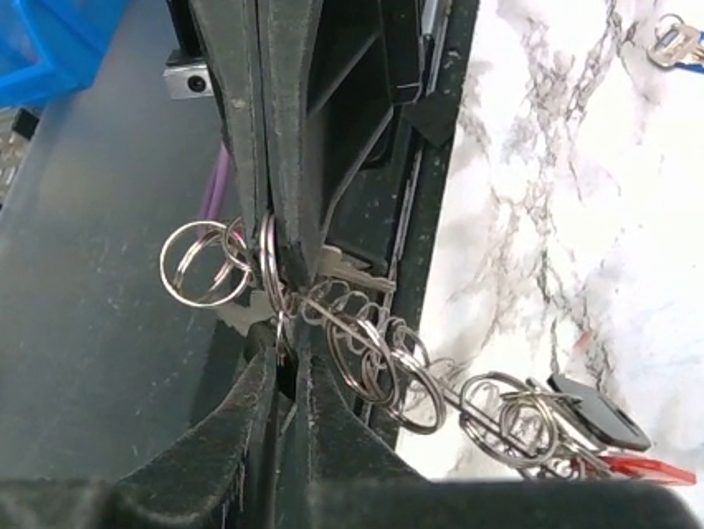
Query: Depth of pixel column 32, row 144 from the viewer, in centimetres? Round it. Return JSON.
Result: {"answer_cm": 73}
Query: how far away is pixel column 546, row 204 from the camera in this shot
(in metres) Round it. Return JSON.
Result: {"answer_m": 0.36}
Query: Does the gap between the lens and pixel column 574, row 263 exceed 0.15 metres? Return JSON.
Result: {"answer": true}
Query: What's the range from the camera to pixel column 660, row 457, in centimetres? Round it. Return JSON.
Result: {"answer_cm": 28}
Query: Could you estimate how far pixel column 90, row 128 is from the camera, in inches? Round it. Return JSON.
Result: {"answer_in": 26}
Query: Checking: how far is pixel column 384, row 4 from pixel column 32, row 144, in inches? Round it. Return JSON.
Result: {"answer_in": 27}
